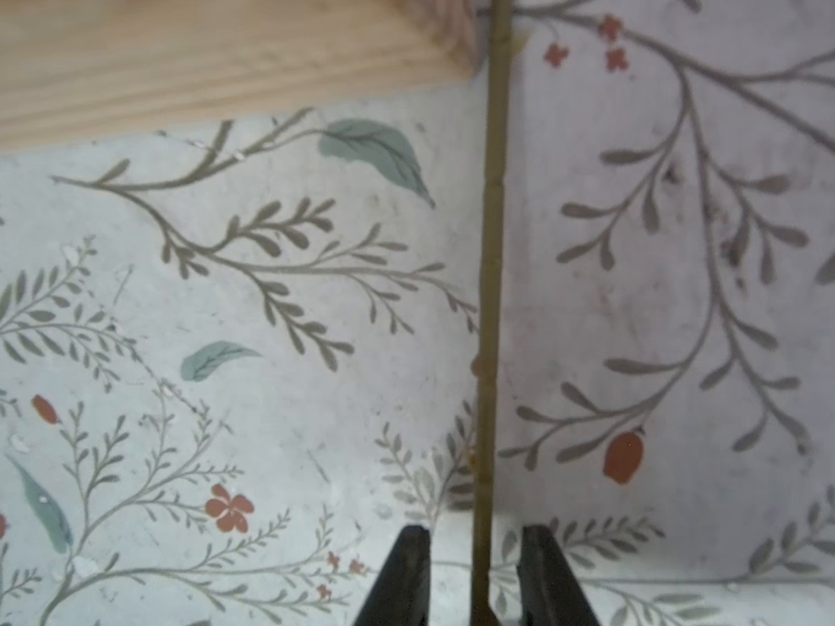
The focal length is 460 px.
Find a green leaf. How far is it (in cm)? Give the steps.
Location: (43, 504)
Opposite edges: (24, 469), (68, 547)
Span in the image = √((68 − 24)² + (547 − 469)²) = 90 px
Actual span ≈ 2.6 cm
Distance = focal length × actual span / span in the image = 460 × 2.6 / 90 = 13.3 cm
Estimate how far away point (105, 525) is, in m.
0.135
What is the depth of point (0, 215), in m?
0.123
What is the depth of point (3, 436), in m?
0.139
